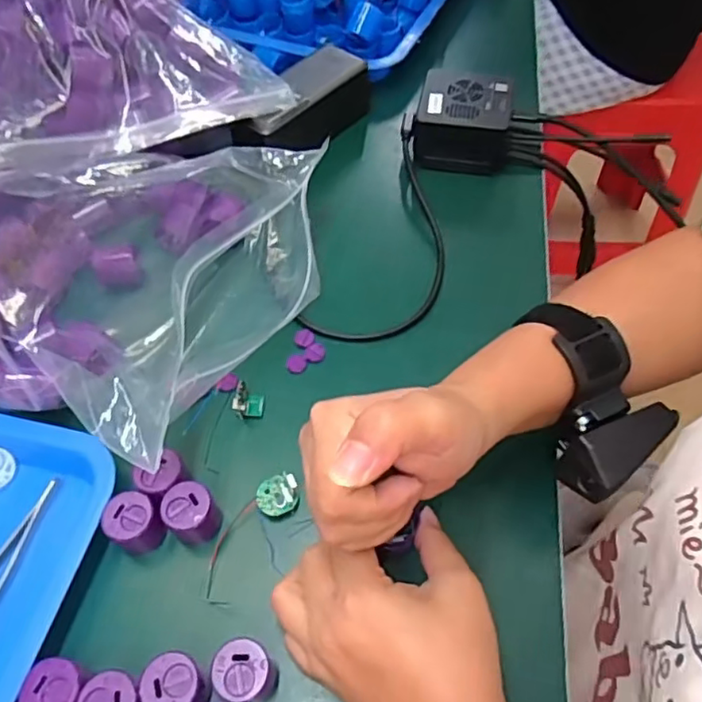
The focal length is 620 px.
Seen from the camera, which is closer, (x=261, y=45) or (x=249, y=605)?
(x=249, y=605)

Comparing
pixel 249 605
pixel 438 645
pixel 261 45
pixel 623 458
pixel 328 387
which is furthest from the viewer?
pixel 261 45

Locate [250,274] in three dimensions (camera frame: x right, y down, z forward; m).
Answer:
(-0.077, -0.059, 0.476)

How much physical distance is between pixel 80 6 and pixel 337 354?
1.088 feet

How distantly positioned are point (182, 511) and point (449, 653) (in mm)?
164

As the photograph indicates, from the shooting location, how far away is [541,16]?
989 millimetres

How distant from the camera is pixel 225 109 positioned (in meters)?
0.492

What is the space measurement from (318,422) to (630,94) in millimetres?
985

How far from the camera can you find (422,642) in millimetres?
274

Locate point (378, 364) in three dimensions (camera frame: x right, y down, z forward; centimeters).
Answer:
(1.9, 0.9, 43.7)

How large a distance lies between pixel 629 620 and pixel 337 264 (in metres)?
0.331

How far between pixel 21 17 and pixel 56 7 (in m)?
0.027

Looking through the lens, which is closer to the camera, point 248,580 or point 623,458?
point 623,458

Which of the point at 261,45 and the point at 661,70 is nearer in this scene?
the point at 261,45

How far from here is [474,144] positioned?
1.695 feet

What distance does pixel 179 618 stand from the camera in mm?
346

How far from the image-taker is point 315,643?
29.5cm

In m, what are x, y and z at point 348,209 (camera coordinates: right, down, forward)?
(-0.002, -0.127, 0.554)

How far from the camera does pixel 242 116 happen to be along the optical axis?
1.628 ft

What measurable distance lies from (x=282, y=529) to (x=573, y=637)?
0.188 m

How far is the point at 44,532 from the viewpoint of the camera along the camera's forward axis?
369mm

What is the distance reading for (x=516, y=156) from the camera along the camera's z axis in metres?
0.537

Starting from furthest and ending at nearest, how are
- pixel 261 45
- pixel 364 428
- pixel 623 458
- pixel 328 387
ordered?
pixel 261 45 → pixel 328 387 → pixel 623 458 → pixel 364 428
